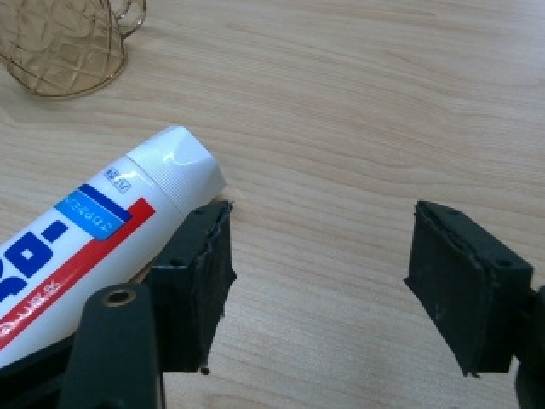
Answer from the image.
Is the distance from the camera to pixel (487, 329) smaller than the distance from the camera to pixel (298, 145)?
Yes.
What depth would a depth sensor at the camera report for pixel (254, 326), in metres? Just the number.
0.146
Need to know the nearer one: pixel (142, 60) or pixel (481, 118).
pixel (481, 118)
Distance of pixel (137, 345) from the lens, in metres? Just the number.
0.056
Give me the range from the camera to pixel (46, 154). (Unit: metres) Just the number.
0.208
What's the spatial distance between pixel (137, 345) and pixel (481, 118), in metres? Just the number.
0.212
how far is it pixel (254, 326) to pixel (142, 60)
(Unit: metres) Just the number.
0.198
